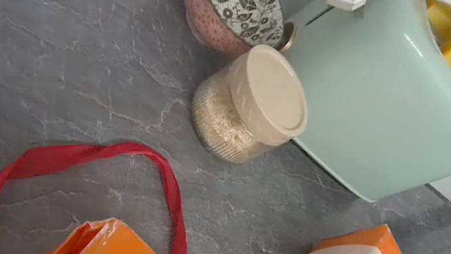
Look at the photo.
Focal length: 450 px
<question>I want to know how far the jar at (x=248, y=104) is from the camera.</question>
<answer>Around 0.353 m.</answer>
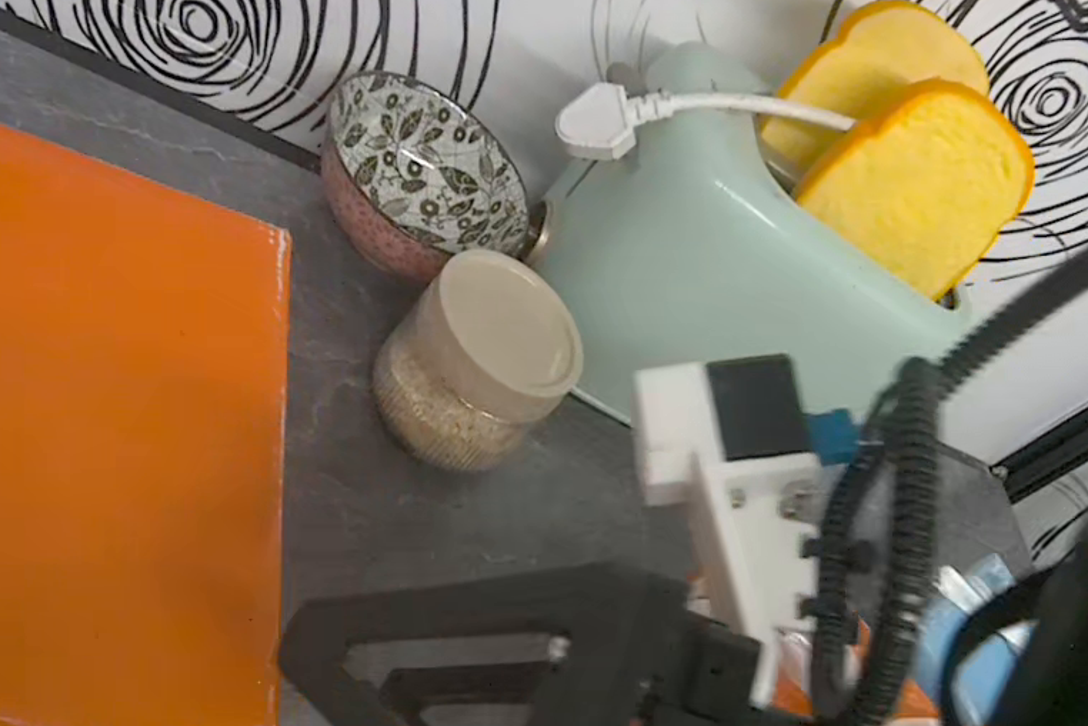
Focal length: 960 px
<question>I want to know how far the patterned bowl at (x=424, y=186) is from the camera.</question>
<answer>Around 0.546 m.</answer>
